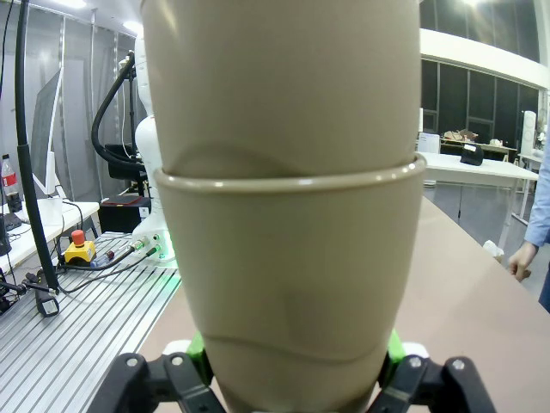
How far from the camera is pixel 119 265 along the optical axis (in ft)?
2.56

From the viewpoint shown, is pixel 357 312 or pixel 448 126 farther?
pixel 448 126

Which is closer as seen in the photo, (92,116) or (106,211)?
(106,211)

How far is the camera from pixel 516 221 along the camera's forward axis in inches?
130.49

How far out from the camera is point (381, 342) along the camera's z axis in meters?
0.08

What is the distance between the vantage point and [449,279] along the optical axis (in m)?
0.47

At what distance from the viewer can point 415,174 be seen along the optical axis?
0.06 meters

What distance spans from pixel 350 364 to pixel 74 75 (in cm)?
409.9

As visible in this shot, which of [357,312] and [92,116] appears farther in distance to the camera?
[92,116]

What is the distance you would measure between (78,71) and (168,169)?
162.50 inches

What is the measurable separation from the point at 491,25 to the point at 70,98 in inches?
299.16

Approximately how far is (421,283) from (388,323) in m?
0.45

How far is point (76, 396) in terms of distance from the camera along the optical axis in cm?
37.0

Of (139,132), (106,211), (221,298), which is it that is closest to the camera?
(221,298)

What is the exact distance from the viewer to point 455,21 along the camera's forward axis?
178.08 inches

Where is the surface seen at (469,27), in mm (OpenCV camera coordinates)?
(3968, -3853, 4514)

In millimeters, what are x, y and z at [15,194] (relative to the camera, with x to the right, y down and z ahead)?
(-979, -84, 863)

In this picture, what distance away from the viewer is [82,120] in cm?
320.3

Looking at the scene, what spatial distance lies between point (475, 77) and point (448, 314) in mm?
6686

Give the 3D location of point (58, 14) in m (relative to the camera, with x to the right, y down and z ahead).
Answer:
(-2.462, -2.297, 2.285)

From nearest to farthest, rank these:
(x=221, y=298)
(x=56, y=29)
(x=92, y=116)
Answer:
1. (x=221, y=298)
2. (x=56, y=29)
3. (x=92, y=116)

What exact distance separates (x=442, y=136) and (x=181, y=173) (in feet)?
20.82

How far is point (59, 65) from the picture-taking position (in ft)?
8.46
